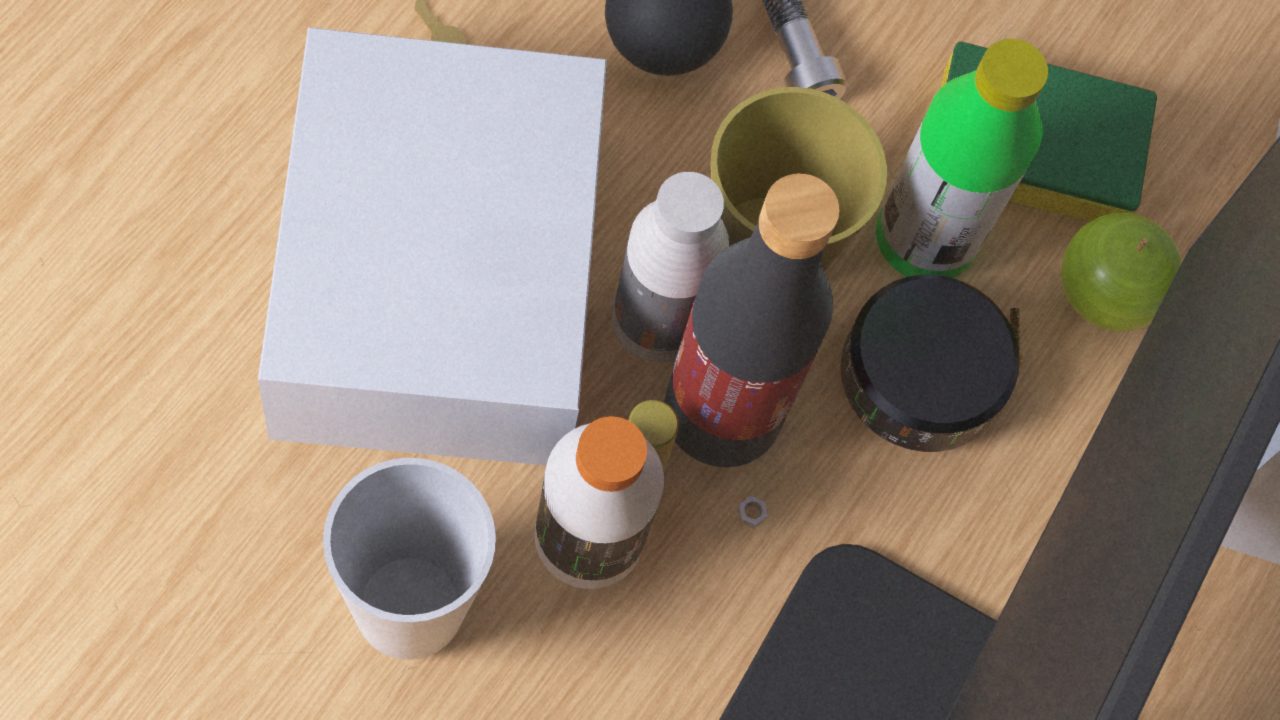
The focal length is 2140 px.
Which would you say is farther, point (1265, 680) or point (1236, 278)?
point (1265, 680)

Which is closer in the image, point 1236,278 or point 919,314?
point 1236,278

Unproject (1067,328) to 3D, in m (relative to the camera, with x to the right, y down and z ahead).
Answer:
(0.221, -0.016, 1.104)

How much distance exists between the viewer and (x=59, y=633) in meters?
0.992

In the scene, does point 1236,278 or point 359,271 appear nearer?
point 1236,278

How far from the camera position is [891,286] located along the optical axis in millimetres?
1065

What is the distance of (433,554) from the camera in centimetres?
100.9

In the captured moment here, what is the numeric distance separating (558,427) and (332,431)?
0.112 m

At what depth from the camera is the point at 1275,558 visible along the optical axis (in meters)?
1.062

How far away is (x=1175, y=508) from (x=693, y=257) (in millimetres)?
388

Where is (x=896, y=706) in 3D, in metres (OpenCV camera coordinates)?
(0.121, 0.163, 1.009)

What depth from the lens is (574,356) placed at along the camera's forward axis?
98.2 cm

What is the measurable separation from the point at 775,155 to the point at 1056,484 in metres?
0.217

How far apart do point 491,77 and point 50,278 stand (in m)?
0.241

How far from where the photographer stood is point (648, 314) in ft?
3.357

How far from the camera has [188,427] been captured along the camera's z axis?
1036mm

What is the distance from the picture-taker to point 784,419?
3.377 feet
